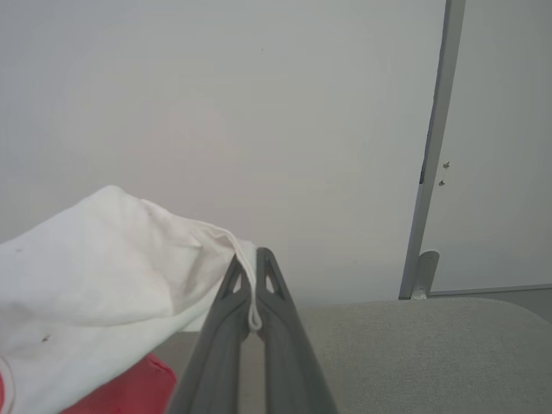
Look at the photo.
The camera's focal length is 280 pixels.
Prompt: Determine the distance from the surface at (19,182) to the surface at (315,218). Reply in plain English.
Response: The direct distance between the surface at (19,182) and the surface at (315,218) works out to 21.3 inches.

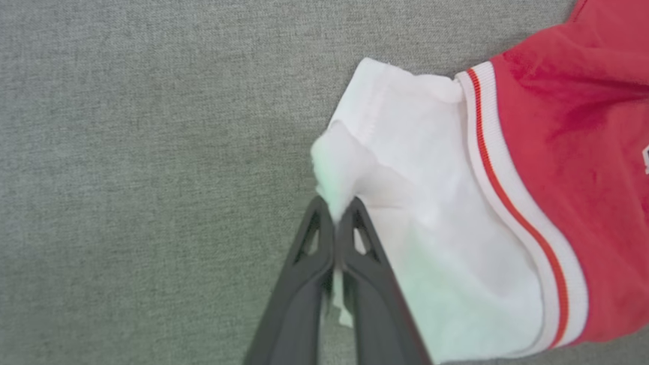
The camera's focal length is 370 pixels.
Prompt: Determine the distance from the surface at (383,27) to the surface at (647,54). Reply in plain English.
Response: The direct distance between the surface at (383,27) and the surface at (647,54) works out to 4.7 inches.

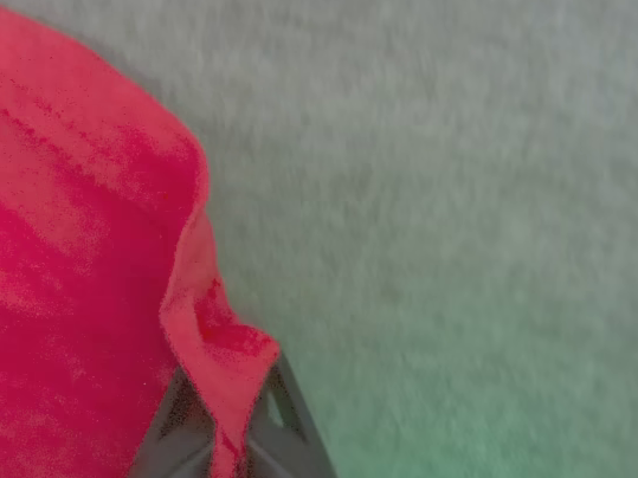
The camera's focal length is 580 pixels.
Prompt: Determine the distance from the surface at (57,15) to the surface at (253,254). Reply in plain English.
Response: The direct distance between the surface at (57,15) and the surface at (253,254) works out to 2.3 inches.

